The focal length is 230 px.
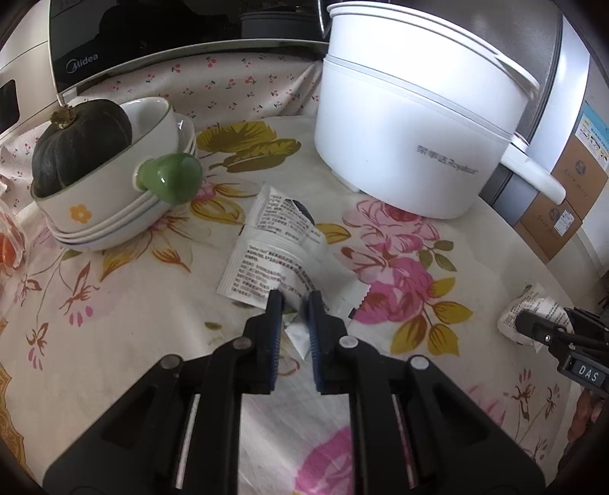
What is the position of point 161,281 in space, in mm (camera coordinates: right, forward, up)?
(-92, 143, -29)

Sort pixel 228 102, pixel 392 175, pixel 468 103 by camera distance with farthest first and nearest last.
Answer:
pixel 228 102 → pixel 392 175 → pixel 468 103

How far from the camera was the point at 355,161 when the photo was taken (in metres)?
0.193

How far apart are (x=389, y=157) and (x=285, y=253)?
11.5cm

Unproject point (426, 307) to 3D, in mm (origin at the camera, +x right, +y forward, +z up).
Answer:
(99, 149, -50)

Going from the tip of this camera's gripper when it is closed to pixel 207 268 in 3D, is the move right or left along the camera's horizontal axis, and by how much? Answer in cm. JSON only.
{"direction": "left", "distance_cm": 6.0}

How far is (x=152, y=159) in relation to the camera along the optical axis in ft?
0.402

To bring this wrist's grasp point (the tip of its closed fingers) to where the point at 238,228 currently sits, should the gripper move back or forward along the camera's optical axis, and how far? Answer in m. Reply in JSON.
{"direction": "forward", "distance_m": 0.047}

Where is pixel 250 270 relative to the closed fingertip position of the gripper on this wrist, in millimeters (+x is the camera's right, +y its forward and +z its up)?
(-25, 3, 17)

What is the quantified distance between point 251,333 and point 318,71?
0.374 meters

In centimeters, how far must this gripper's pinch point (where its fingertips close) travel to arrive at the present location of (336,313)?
3.1

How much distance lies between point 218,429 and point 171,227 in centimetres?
16.5

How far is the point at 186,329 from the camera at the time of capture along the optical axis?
0.409 ft

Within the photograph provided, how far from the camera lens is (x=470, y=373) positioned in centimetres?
11.3

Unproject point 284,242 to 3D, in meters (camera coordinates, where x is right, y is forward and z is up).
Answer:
(-0.006, 0.139, -0.001)

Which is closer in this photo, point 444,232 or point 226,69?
point 444,232

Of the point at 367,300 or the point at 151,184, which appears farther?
the point at 367,300

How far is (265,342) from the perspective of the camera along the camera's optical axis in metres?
0.081

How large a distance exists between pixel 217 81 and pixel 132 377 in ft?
1.053

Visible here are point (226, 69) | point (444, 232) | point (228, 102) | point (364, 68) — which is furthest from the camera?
point (228, 102)

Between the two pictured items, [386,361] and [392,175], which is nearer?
[386,361]

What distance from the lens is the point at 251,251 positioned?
0.138 meters

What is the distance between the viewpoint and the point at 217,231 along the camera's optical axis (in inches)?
6.85

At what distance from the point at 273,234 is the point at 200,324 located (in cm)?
7.2

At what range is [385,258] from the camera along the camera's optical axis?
175 mm

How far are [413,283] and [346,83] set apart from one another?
17.0 cm

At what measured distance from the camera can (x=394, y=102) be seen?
13.7cm
